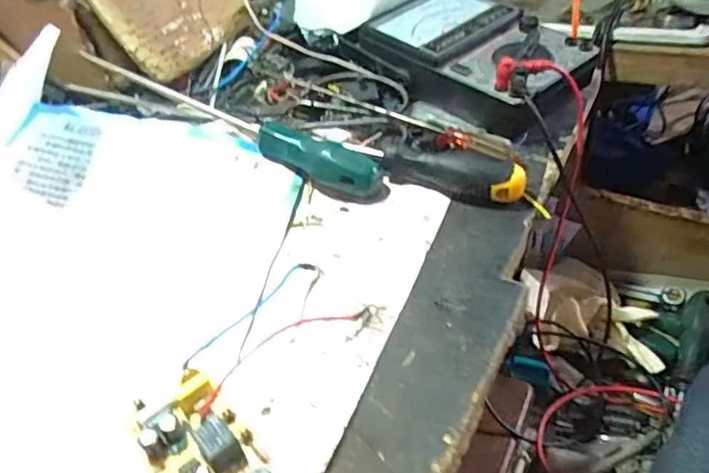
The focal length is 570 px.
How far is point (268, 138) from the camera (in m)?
0.420
